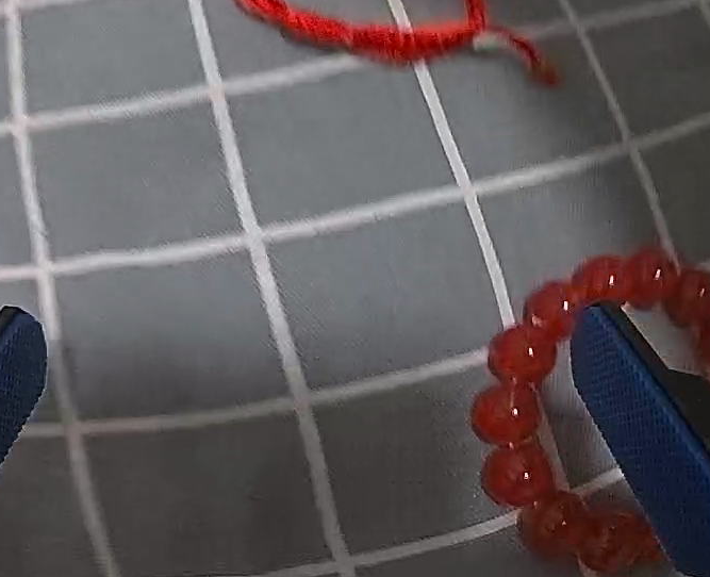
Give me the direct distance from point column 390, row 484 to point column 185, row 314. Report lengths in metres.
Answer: Approximately 0.056 m
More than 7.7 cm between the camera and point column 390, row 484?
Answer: Yes
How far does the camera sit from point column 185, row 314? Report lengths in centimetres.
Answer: Approximately 13.8 cm
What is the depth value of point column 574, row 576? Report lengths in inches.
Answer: Approximately 5.1 in
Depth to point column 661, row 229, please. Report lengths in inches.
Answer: Approximately 6.1 in
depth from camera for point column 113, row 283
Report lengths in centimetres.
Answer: Approximately 13.7 cm
